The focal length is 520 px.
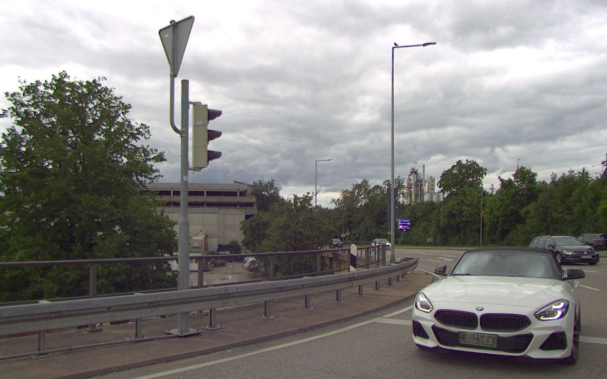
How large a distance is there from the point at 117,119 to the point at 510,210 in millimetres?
55017

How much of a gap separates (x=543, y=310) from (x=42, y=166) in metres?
21.0

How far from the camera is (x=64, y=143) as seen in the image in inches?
773

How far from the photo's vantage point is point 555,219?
192ft

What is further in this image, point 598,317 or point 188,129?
point 598,317

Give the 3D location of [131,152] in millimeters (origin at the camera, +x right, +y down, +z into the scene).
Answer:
(-7525, -1579, 22507)

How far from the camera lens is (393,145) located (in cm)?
2814

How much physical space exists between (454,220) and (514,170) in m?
14.3

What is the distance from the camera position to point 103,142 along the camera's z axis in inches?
919

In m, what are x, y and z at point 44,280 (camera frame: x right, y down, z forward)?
(-8.83, 2.97, 16.99)

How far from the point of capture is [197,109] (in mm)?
7604

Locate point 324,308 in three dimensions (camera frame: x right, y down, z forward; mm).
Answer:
(391, 2185, 9908)

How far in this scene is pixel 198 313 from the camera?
28.6 feet

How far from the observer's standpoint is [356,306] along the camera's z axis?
33.9 feet

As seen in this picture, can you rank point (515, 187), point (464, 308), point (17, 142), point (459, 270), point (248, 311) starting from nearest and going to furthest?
point (464, 308) < point (459, 270) < point (248, 311) < point (17, 142) < point (515, 187)

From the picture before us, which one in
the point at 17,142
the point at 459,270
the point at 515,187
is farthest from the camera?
the point at 515,187

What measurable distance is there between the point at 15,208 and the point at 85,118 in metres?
5.02

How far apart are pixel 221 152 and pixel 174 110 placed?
0.88 m

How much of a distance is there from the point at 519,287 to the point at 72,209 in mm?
16697

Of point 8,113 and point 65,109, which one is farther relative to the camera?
point 8,113

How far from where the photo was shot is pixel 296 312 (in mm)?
9270

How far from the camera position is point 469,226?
78757 mm

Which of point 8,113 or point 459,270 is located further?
point 8,113
